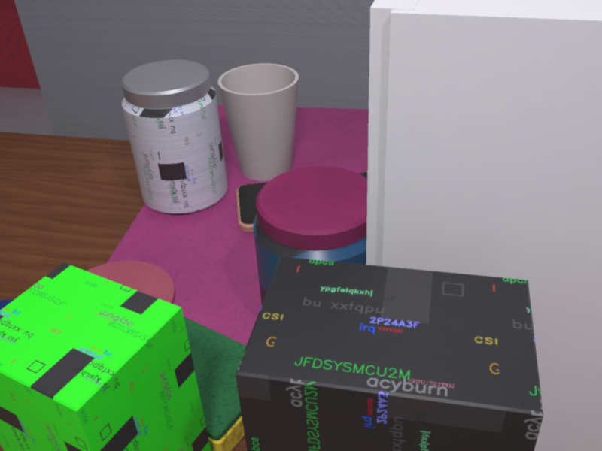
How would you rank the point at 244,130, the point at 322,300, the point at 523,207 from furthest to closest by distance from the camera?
the point at 244,130
the point at 523,207
the point at 322,300

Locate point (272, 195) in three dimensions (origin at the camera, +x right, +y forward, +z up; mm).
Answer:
(-18, 409, 19)

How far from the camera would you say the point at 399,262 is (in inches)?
11.79

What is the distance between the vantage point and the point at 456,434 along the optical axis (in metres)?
0.211

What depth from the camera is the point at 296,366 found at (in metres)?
0.217

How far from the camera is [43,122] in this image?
106.78 inches

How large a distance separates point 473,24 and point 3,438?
0.279 metres

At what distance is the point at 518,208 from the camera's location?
26.7 cm

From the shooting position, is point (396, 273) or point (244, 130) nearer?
point (396, 273)

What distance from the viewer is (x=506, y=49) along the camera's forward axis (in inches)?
9.10

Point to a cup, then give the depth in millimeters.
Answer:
[261,117], 570 millimeters

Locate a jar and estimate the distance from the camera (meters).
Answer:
(174, 136), 0.525 meters

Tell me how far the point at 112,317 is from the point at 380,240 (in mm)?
126

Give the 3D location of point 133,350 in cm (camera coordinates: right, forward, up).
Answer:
(-7.0, 26.9, -5.2)

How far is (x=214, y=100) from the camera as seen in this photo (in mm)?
541

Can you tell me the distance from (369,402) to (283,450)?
46 mm

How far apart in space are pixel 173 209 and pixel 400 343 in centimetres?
37.6

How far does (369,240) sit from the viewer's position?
0.987ft

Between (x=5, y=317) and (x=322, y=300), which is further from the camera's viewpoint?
(x=5, y=317)
